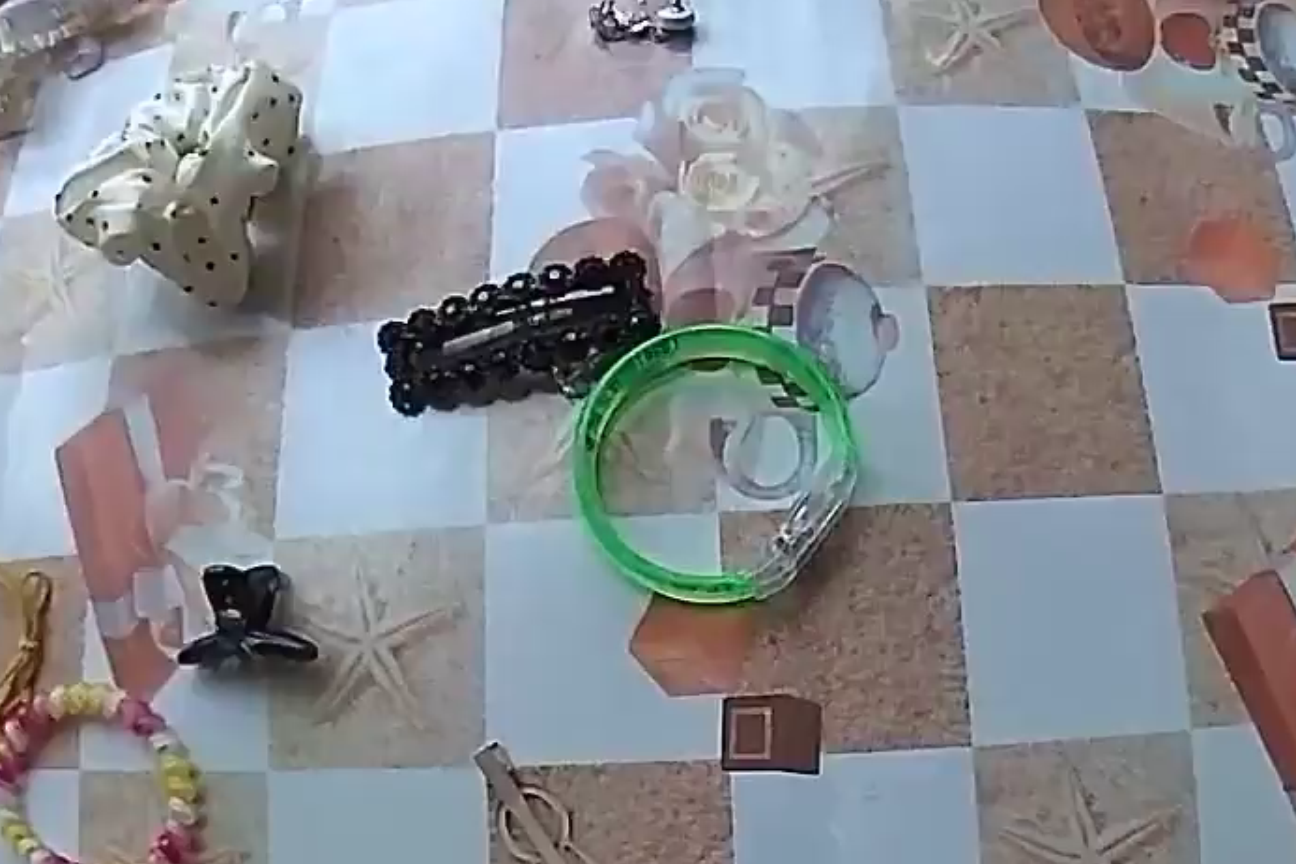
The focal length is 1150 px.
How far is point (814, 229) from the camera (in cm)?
33.4
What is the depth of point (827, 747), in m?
0.299
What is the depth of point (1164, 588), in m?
0.302
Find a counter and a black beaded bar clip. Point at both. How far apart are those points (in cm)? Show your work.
Counter: pixel (1192, 358), depth ~ 31.7 cm
Black beaded bar clip: pixel (518, 333), depth ~ 31.9 cm
Gap in the image plane ~ 19.9 cm
Depth gap = 31.9 - 31.7 = 0.2 cm
Total distance = sqrt(gap in the image plane**2 + depth gap**2) = sqrt(19.9**2 + 0.2**2) = 19.9 cm
